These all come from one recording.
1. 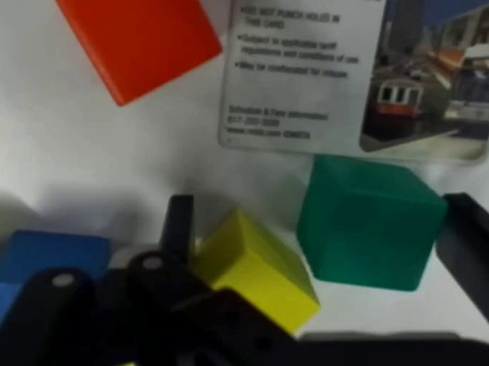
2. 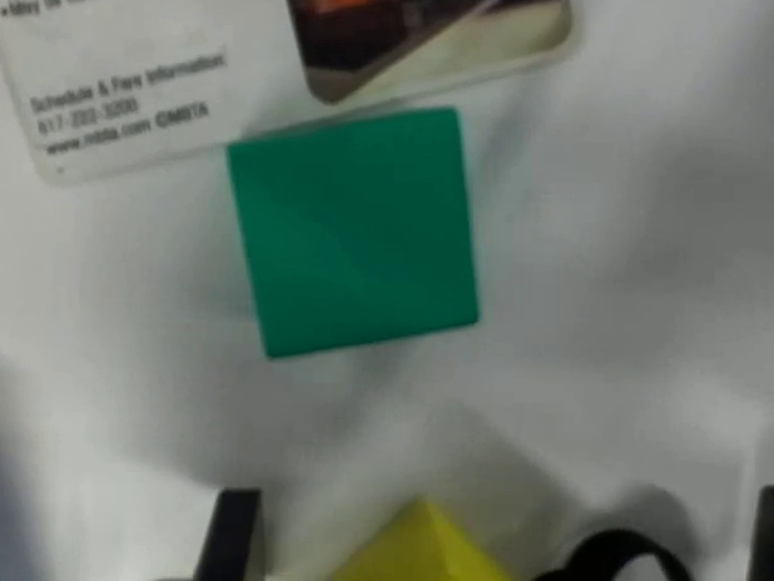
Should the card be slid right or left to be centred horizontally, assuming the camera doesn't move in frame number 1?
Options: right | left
left

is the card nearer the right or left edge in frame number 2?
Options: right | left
left

